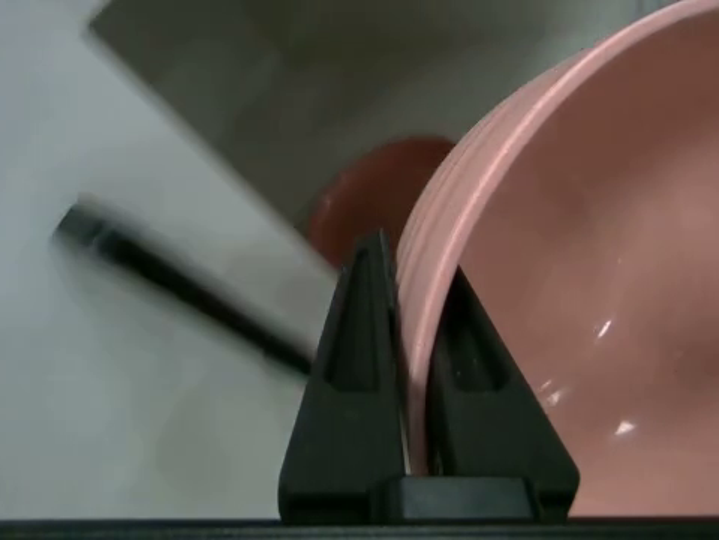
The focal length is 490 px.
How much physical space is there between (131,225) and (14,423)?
0.166ft

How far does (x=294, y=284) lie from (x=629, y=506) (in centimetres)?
12.6

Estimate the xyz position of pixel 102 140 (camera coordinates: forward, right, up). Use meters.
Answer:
(0.109, -0.056, 0.028)

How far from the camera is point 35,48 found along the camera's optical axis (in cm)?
9.8

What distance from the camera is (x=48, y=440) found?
11.5 centimetres

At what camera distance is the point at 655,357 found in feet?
0.539

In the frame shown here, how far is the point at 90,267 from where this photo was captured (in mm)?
114

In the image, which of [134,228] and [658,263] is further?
[658,263]

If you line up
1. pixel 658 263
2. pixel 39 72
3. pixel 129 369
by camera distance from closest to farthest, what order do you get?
1. pixel 39 72
2. pixel 129 369
3. pixel 658 263

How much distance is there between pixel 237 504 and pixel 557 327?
120 mm

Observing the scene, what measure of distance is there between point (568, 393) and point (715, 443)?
0.048m

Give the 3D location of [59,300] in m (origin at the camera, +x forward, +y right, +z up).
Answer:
(0.110, -0.067, -0.007)

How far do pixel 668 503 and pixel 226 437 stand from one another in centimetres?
14.0

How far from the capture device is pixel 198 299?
0.114m

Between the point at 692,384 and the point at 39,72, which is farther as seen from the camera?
the point at 692,384

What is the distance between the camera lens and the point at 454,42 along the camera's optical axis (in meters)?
0.510

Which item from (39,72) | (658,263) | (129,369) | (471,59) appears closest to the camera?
(39,72)

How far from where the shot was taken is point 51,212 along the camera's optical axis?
10.6cm

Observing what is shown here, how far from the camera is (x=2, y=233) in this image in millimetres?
100

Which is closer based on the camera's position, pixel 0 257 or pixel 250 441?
pixel 0 257

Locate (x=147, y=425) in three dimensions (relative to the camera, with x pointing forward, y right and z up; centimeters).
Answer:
(13.2, -5.7, -4.2)

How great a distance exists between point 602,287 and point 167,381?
5.42 inches

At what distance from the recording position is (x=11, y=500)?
0.112m
